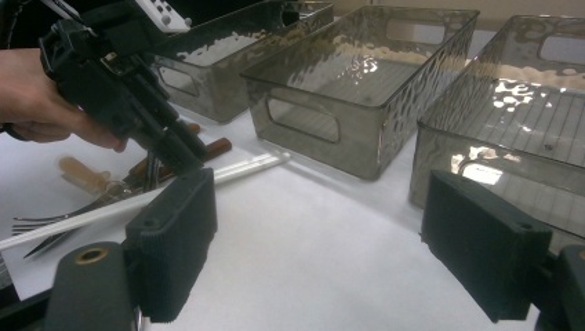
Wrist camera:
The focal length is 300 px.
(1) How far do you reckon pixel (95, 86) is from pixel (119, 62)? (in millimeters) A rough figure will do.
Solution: Roughly 33 millimeters
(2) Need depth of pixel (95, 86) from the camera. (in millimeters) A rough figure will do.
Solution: Roughly 200 millimeters
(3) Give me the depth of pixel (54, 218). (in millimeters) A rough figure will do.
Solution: Roughly 276 millimeters
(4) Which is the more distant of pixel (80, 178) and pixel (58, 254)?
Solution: Pixel (80, 178)
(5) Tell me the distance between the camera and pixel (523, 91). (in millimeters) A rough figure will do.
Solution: Roughly 345 millimeters
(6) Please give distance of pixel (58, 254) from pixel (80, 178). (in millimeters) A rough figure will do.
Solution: Roughly 94 millimeters
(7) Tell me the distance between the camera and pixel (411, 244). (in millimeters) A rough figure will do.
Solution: Roughly 217 millimeters
